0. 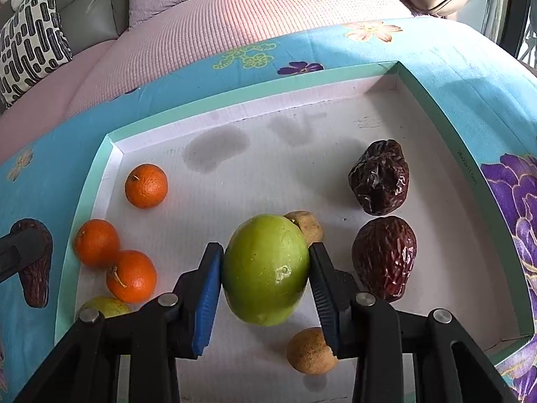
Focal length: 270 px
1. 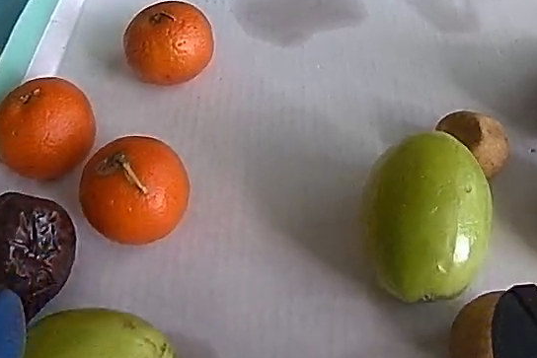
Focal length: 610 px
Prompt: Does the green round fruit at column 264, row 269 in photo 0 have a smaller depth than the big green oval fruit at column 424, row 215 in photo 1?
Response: Yes

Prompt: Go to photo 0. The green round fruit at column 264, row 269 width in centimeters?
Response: 3.6

